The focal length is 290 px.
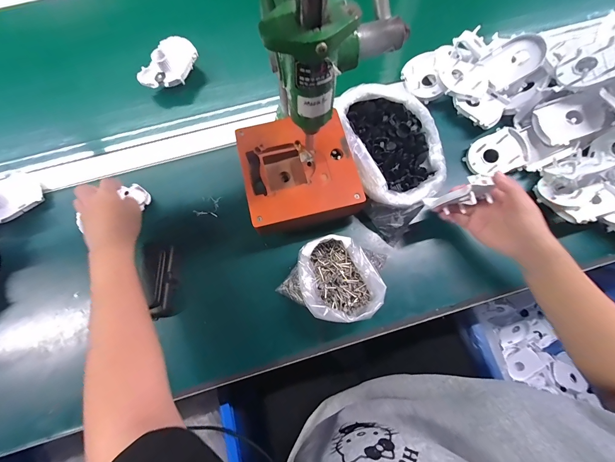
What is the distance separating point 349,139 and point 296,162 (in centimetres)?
8.4

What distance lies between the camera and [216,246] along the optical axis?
42.8 cm

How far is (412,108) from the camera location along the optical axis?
449 millimetres

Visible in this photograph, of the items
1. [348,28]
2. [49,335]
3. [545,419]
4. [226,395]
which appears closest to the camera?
[348,28]

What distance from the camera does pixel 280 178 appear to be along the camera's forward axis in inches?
16.68

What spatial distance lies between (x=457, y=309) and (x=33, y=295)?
600mm

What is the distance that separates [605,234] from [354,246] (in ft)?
1.241

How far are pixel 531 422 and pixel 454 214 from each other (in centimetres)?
23.5

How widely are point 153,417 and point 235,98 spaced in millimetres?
468

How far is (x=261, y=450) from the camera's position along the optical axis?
48.9cm

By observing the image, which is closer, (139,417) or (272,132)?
(139,417)

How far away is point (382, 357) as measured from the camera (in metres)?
0.599

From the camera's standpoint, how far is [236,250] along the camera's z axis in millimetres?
428

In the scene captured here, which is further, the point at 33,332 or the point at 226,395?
the point at 226,395

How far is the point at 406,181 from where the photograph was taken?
0.442 m

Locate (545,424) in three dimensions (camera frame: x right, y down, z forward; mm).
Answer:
(198, 161, 240)

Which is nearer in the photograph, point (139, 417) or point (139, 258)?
point (139, 417)

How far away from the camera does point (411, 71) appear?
1.623 feet

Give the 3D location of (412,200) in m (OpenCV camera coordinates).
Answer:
(0.148, -0.042, 0.405)

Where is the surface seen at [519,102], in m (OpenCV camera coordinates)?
(0.333, -0.202, 0.451)

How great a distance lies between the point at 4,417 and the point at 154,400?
263 millimetres

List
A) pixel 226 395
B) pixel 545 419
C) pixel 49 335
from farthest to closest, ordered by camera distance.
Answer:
pixel 226 395, pixel 49 335, pixel 545 419

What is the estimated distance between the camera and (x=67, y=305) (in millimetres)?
409
